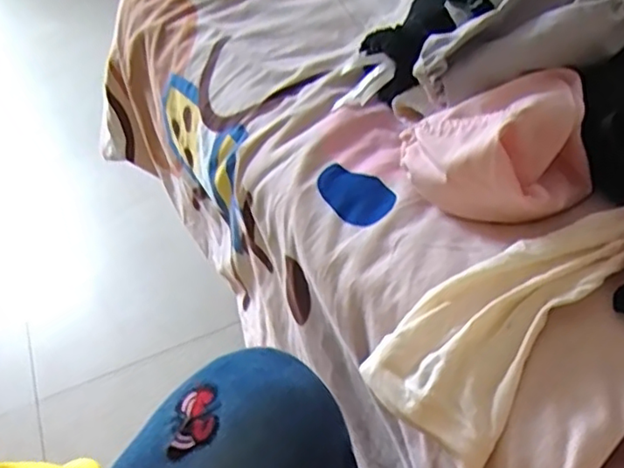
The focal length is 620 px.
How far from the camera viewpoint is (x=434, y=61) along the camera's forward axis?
15.21 inches

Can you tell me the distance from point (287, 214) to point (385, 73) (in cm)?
13.1

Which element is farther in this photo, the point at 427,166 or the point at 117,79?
the point at 117,79

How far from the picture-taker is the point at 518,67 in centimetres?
37.7

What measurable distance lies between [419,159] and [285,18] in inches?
11.50

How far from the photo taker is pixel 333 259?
0.396 meters

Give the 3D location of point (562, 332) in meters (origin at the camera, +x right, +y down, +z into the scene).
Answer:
(0.125, 0.049, 0.311)

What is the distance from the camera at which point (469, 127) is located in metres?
0.358

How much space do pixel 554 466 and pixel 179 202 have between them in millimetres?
565

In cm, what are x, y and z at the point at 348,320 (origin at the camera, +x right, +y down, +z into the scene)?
(2.2, 5.4, 38.4)

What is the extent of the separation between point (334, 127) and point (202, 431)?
247mm

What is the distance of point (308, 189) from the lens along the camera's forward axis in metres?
0.430

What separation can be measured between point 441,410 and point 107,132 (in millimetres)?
697

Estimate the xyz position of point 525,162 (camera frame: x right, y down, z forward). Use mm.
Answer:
(118, -39, 343)

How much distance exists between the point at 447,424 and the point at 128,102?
24.77 inches

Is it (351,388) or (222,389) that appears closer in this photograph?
(222,389)

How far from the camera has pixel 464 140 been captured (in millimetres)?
356

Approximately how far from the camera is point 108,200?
1227mm

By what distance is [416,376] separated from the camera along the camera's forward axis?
31.3 cm

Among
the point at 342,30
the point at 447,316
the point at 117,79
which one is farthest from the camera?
the point at 117,79

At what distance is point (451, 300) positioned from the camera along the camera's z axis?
1.072 ft

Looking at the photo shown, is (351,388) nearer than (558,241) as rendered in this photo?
No

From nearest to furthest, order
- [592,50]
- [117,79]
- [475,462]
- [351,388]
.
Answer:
[475,462] → [592,50] → [351,388] → [117,79]
